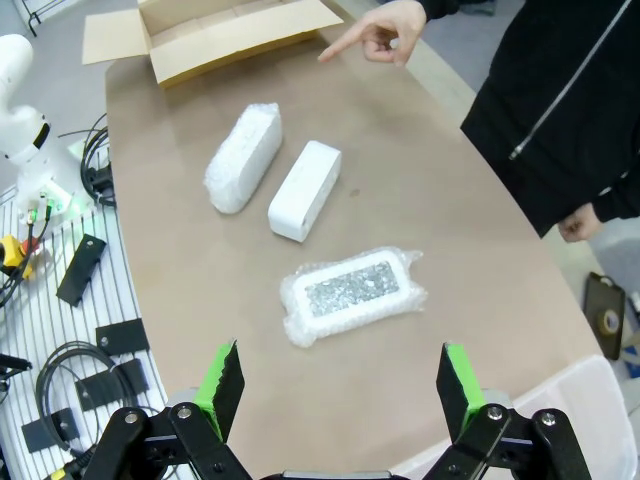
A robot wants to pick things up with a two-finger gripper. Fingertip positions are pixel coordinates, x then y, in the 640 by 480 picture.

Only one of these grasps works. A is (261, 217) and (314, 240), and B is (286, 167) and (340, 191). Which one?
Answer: B

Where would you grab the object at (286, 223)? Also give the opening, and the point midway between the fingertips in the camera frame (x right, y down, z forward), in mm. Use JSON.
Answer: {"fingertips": [[285, 175], [336, 193]], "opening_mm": 78, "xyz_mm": [-13, -88, 499]}

